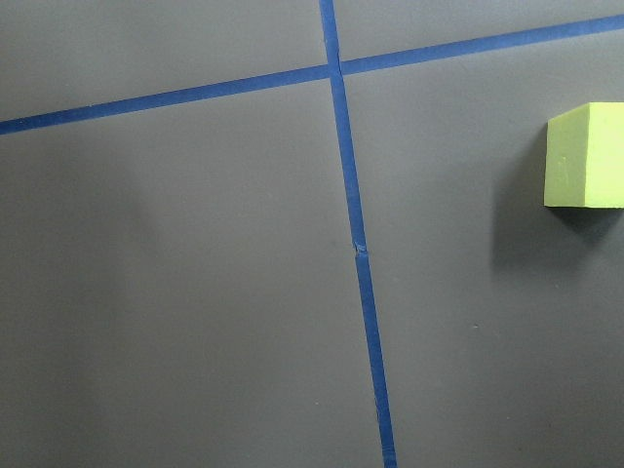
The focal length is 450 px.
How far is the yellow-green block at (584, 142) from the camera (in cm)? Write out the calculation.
Actual size ≈ 6.1 cm
Endpoints: (584, 105), (584, 206)
Apparent size = 206 - 105 = 101 px
Distance from the camera = focal length × actual size / apparent size = 450 × 6.1 / 101 = 27.2 cm
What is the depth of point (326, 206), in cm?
34.0
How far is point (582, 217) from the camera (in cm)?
32.7
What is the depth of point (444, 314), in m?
0.340
